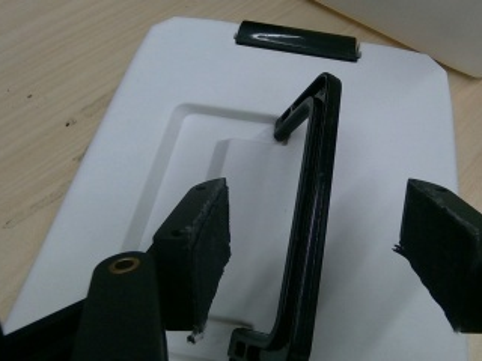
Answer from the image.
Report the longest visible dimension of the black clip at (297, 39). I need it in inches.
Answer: In the real world, the longest dimension of the black clip at (297, 39) is about 2.7 in.
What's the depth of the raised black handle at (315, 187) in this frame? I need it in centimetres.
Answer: The range from the camera to the raised black handle at (315, 187) is 10.2 cm.
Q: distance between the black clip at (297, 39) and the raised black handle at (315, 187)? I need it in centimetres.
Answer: Straight-line distance, the black clip at (297, 39) to the raised black handle at (315, 187): 11.3 cm.
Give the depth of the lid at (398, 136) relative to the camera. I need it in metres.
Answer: The distance from the camera to the lid at (398, 136) is 0.166 m.
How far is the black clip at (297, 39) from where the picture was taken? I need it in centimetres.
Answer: The black clip at (297, 39) appears at a camera distance of 18.2 cm.
